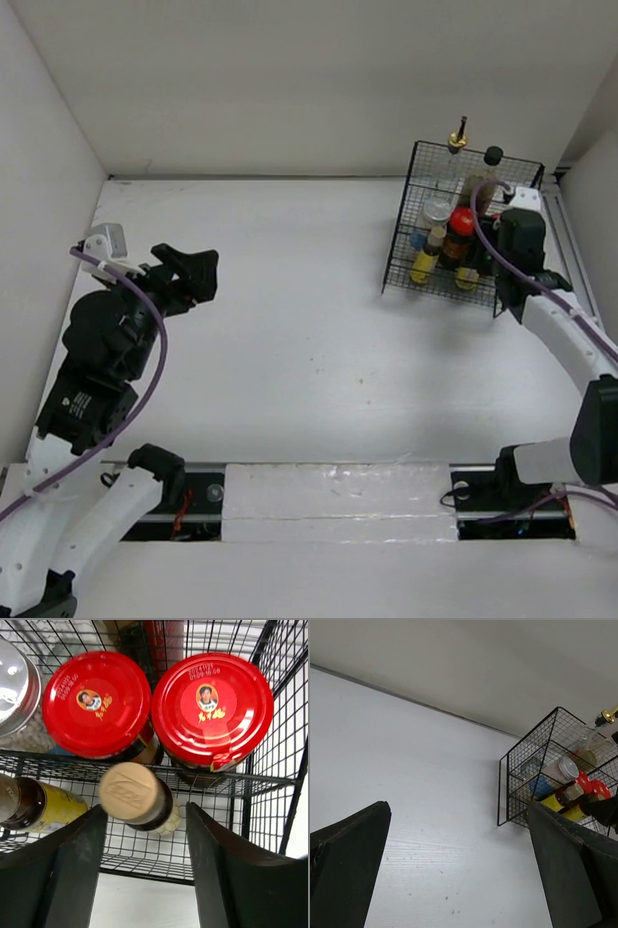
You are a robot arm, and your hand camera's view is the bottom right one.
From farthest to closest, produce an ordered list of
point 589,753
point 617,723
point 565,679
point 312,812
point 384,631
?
1. point 617,723
2. point 565,679
3. point 589,753
4. point 384,631
5. point 312,812

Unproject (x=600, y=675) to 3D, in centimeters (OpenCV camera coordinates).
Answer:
(39.6, -28.6, 73.5)

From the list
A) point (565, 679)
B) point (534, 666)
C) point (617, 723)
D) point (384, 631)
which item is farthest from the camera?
point (617, 723)

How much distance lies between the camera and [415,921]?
41.6 cm

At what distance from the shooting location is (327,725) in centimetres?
52.1

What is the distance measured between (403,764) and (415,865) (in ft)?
0.729

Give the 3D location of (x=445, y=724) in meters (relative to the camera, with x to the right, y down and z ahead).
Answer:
(-0.052, -0.139, 0.716)

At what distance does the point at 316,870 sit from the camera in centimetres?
7.8

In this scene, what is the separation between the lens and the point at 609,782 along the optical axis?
73.2cm

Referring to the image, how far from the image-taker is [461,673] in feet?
2.201

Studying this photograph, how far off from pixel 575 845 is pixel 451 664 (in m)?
0.640

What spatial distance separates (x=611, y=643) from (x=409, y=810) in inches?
25.82

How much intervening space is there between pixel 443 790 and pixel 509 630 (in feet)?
1.316

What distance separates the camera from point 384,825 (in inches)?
5.53

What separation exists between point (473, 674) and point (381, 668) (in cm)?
23.2

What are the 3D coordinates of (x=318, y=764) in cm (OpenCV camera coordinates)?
(-26.7, -1.7, 47.1)

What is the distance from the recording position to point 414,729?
0.643 m

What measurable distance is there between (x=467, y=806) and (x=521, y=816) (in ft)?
0.510

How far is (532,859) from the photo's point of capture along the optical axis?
2.031 feet

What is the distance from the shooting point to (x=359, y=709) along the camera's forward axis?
0.589m

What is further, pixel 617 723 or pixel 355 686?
pixel 617 723

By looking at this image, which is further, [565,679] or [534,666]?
[565,679]

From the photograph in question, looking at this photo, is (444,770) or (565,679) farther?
(565,679)
